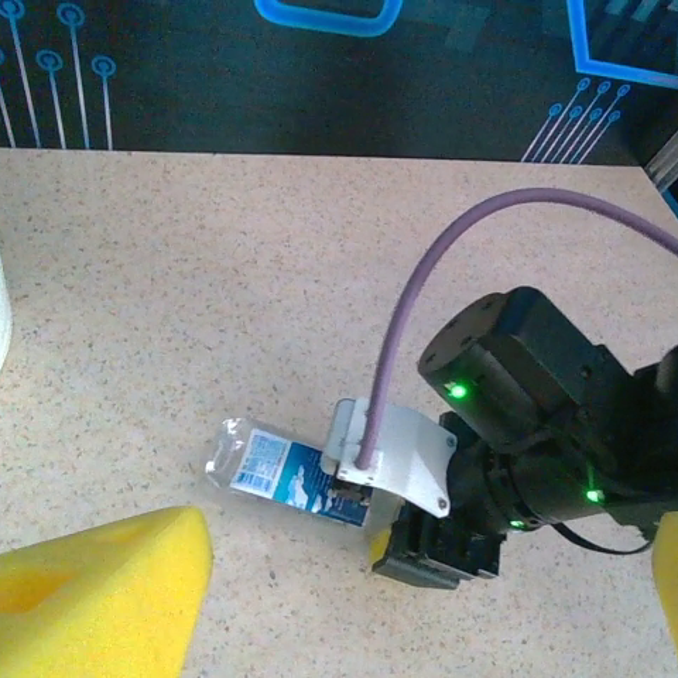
How far off are the gripper fingertips from the bottle at [274, 469]?
28.5 centimeters.
